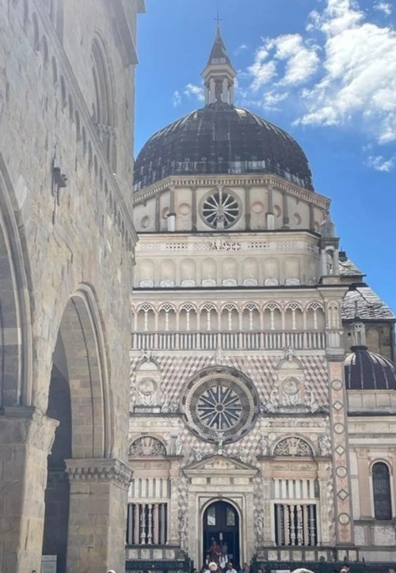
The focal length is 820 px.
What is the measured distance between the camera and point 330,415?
3269 cm

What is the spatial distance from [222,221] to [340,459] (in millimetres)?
12041

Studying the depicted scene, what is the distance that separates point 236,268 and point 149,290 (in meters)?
3.98

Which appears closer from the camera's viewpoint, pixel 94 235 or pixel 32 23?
pixel 32 23

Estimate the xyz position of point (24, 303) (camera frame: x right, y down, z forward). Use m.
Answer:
(-2.30, 0.23, 10.84)

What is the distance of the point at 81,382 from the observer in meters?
15.7

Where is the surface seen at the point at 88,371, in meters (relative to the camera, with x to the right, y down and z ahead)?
(-2.09, 1.61, 15.62)

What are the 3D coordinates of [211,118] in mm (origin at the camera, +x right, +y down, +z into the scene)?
(666, -8555, 41781)

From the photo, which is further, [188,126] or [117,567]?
[188,126]

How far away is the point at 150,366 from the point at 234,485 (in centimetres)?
586

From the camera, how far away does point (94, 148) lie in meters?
14.8

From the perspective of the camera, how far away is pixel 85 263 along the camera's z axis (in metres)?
14.2

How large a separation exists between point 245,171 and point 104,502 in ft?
83.3

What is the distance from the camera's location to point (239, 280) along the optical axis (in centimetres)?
3519

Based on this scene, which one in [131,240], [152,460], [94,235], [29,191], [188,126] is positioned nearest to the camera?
[29,191]

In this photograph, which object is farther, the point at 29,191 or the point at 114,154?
the point at 114,154

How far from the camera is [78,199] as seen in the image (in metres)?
13.7

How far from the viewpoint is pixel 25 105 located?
10.8m

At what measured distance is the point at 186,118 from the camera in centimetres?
4225

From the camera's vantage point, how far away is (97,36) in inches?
640

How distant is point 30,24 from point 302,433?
24390 millimetres

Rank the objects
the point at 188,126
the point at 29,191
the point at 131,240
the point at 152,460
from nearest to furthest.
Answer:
the point at 29,191 → the point at 131,240 → the point at 152,460 → the point at 188,126

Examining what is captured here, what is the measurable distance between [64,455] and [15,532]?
591cm
